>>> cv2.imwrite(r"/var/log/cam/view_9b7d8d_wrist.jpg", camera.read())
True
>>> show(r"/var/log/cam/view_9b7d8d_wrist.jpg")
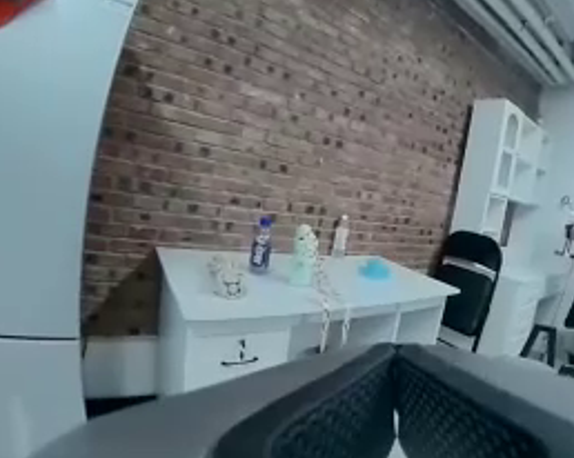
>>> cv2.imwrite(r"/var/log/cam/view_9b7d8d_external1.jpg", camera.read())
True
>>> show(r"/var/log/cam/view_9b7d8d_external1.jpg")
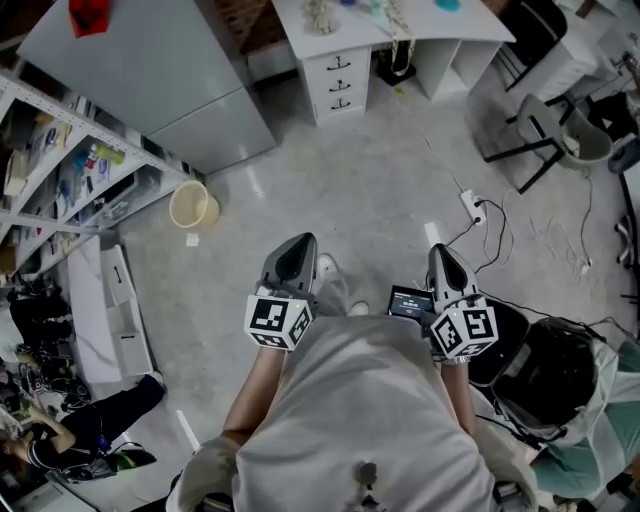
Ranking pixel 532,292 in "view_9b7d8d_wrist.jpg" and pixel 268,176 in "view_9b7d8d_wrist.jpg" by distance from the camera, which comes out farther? pixel 532,292 in "view_9b7d8d_wrist.jpg"
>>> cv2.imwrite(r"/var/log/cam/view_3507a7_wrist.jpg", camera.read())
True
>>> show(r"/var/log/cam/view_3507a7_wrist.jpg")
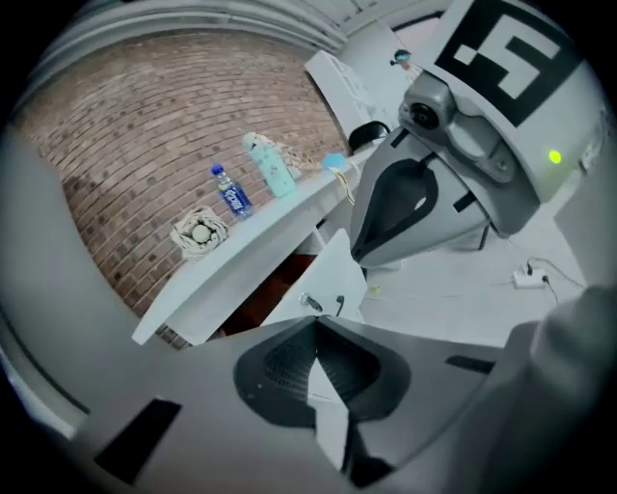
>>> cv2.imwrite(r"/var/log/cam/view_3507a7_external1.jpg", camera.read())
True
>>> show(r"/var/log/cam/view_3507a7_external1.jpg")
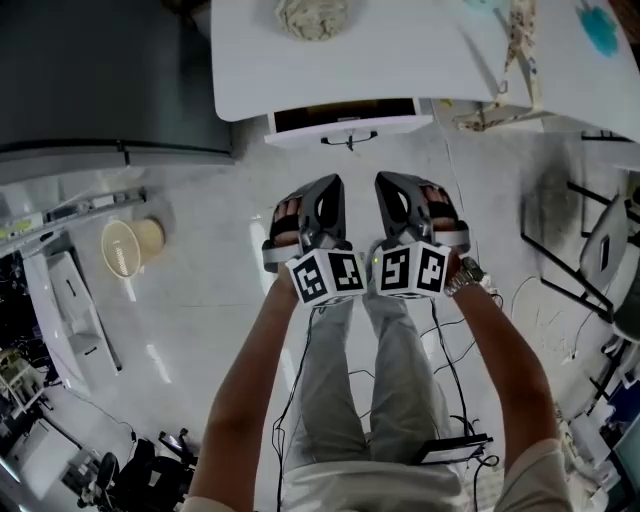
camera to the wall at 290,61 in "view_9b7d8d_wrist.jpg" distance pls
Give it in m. 1.41
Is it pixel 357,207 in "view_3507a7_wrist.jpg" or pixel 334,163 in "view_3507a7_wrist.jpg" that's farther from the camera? pixel 334,163 in "view_3507a7_wrist.jpg"
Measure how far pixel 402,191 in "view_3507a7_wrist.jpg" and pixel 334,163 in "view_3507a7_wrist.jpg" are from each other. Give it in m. 0.70
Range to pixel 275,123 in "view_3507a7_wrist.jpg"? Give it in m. 0.83
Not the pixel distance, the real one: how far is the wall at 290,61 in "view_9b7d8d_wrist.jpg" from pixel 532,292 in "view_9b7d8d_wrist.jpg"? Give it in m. 1.98
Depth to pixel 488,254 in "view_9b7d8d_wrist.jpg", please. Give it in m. 1.81
